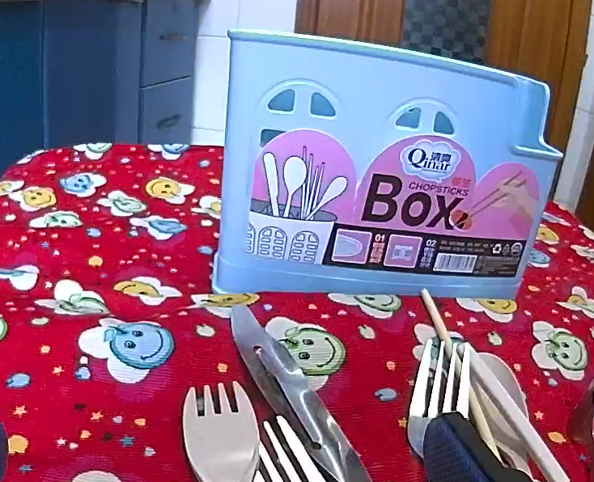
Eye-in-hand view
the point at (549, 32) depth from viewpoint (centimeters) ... 125.3
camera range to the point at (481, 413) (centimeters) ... 18.8
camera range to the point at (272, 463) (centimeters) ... 16.0
